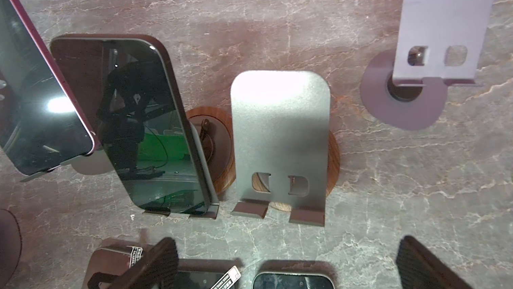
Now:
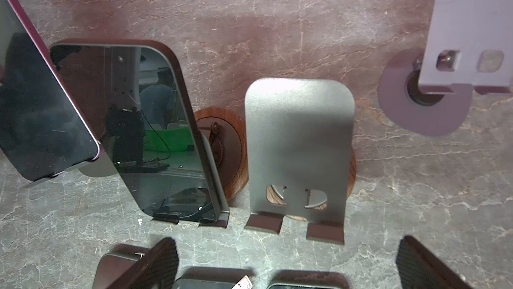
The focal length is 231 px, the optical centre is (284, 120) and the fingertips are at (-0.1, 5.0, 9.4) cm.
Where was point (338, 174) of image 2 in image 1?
[318, 159]
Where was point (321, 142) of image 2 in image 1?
[301, 129]
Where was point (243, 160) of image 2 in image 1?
[232, 155]
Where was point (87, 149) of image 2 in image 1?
[82, 144]
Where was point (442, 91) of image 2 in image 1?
[413, 83]
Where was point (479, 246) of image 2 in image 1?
[456, 232]
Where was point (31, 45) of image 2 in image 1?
[32, 43]
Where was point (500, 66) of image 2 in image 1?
[465, 60]
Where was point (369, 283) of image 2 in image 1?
[353, 271]
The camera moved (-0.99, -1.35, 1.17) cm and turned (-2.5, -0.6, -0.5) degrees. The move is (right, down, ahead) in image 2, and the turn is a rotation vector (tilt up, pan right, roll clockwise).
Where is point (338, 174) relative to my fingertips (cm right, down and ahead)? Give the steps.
Match in image 1: (318, 159)
Lens distortion: small
Without the rotation = (318, 159) rotated by (2.5, 0.6, 0.5) degrees = (320, 149)
Shift in y = 149 − 174 = -25 px
Pixels from centre = 149 − 120 = 29 px
Depth = (focal length × move down − pixels from centre × move ahead) ÷ shift = (231 × (-1.35) − 29 × 1.17) ÷ (-25) = (-311.85 − 33.93) ÷ (-25) = -345.78 ÷ (-25) = 13.8 cm
Right of the camera ≈ 3.3 cm
Down from the camera ≈ 3.0 cm
From the fingertips = (right, down, depth) − fingertips = (3.3, 3.0, 13.8) − (-0.1, 5.0, 9.4) = (3.4, -2.0, 4.4) cm
Between the fingers? no
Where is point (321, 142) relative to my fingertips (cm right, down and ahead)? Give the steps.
Match in image 1: (301, 129)
Lens distortion: small
Without the rotation = (301, 129) rotated by (2.5, 0.6, 0.5) degrees = (303, 119)
Shift in y = 119 − 142 = -23 px
Pixels from centre = 119 − 120 = -1 px
Depth = (focal length × move down − pixels from centre × move ahead) ÷ shift = (231 × (-1.35) − (-1) × 1.17) ÷ (-23) = (-311.85 − (-1.17)) ÷ (-23) = -310.68 ÷ (-23) = 13.5 cm
Right of the camera = (x − centre x) × depth ÷ focal length = (321 − 284) × 13.5 ÷ 231 = 2.2 cm
Down from the camera = (y − centre y) × depth ÷ focal length = (142 − 120) × 13.5 ÷ 231 = 1.3 cm
From the fingertips = (right, down, depth) − fingertips = (2.2, 1.3, 13.5) − (-0.1, 5.0, 9.4) = (2.3, -3.7, 4.1) cm
Between the fingers? no
